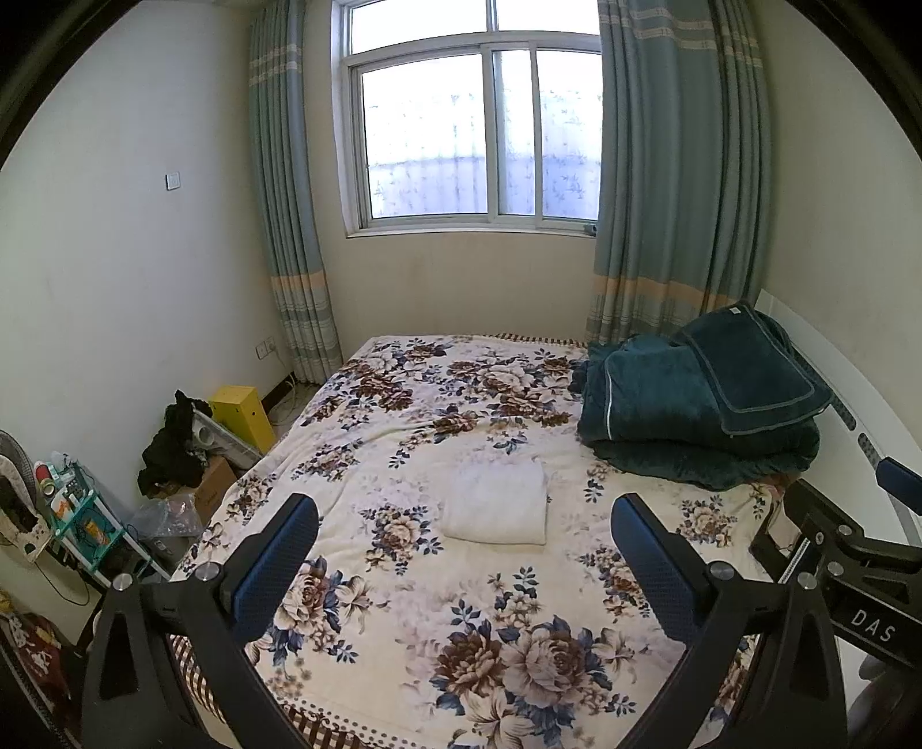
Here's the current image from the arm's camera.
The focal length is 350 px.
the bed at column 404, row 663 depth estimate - 21.8 inches
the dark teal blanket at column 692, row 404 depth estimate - 32.7 inches
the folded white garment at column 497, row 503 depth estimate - 34.9 inches
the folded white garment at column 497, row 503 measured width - 10.7 inches
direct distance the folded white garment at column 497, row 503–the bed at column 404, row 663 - 18.6 inches
